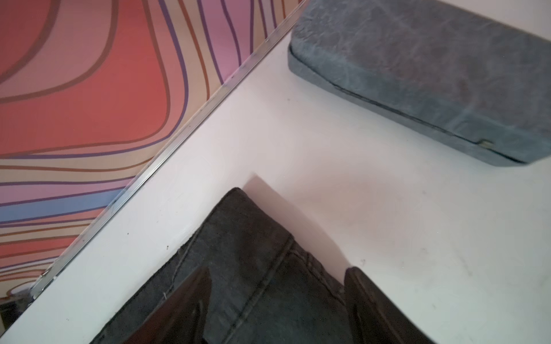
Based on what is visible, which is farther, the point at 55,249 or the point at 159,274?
the point at 55,249

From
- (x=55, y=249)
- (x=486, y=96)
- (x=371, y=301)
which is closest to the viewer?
(x=371, y=301)

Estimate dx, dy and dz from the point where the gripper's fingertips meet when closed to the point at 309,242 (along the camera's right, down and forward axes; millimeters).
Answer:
(24, 0, 45)

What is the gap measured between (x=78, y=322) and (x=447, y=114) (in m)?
0.318

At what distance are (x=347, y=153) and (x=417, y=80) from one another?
0.189 feet

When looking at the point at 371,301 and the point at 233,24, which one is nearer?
the point at 371,301

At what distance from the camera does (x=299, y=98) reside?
0.160 metres

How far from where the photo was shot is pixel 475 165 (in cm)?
12.7

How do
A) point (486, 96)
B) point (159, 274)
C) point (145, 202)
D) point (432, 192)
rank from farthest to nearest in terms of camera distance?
point (145, 202)
point (159, 274)
point (432, 192)
point (486, 96)

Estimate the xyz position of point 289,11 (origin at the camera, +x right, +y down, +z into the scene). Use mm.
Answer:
(17, -174, 227)

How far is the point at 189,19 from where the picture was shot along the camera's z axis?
16.3 centimetres

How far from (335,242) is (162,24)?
20.5cm

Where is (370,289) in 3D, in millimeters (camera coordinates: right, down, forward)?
(38, 44, 76)

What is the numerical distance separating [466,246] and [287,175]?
0.122m

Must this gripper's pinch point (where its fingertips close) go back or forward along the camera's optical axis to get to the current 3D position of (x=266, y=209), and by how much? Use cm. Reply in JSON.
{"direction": "forward", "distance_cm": 5.5}

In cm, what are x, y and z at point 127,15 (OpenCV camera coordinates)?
(-10.4, -10.1, 13.5)

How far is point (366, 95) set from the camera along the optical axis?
126mm

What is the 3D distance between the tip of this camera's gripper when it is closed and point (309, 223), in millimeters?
55

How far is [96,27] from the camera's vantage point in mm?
129

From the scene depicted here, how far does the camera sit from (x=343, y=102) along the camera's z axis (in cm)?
15.2

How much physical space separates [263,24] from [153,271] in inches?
10.02

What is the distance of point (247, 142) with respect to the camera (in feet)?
0.534

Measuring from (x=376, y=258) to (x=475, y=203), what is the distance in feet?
0.230

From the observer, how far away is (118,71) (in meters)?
0.154

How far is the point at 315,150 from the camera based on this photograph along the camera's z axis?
15.0 cm

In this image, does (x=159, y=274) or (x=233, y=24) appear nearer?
(x=159, y=274)

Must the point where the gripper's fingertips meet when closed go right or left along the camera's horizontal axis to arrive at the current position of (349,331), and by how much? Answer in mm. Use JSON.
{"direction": "right", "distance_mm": 41}
